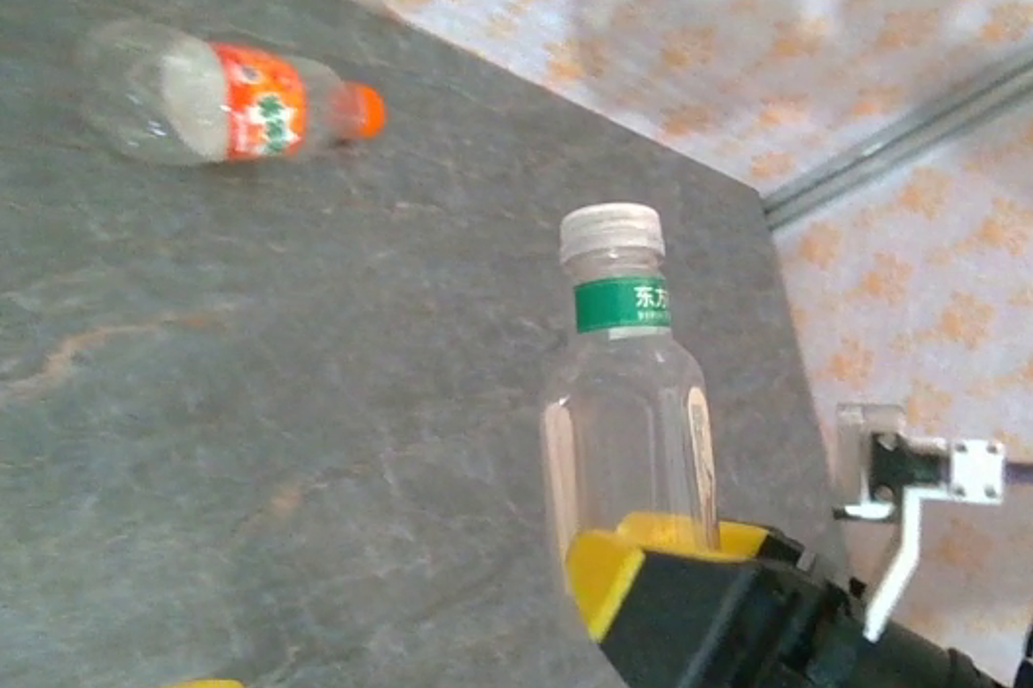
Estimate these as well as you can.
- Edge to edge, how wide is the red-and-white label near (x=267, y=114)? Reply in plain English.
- The true width of the red-and-white label near (x=267, y=114) is 4.0 cm.
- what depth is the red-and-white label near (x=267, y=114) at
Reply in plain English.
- The red-and-white label near (x=267, y=114) has a depth from the camera of 38.1 cm.
